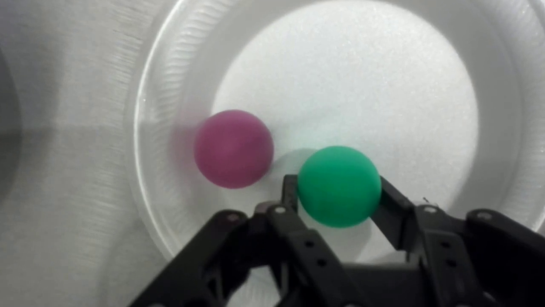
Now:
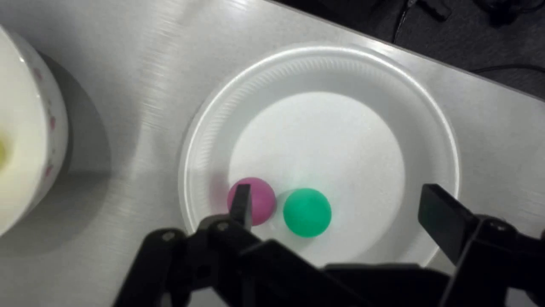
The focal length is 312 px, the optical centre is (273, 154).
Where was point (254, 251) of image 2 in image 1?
on the gripper
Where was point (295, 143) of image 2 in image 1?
[312, 83]
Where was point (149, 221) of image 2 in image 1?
[91, 206]
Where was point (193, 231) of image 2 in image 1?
[156, 221]
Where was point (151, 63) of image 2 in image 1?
out of view
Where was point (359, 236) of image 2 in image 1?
hidden
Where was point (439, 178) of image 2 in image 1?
[539, 131]
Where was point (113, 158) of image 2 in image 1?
[23, 110]
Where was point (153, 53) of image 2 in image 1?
out of view
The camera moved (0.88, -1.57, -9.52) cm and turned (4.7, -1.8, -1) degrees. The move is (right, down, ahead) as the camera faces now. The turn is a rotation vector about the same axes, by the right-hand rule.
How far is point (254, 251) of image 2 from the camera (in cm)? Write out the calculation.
Same point in image 1: it moves with the camera, so can't triangulate
Depth by eye ≈ 9.4 cm
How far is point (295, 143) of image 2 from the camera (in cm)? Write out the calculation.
Same point in image 1: (312, 83)
Lens distortion: small
Without the rotation = (312, 83) rotated by (-4.7, 1.8, 1) degrees = (322, 110)
Disparity in y = 110 - 143 = -33 px
Pixels from centre = 110 - 154 = -44 px
Depth = (focal length * move down - pixels from centre * move ahead) / disparity = (312 * (-1.57) - (-44) * (-9.52)) / (-33) = (-489.84 - 418.88) / (-33) = -908.72 / (-33) = 27.5 cm
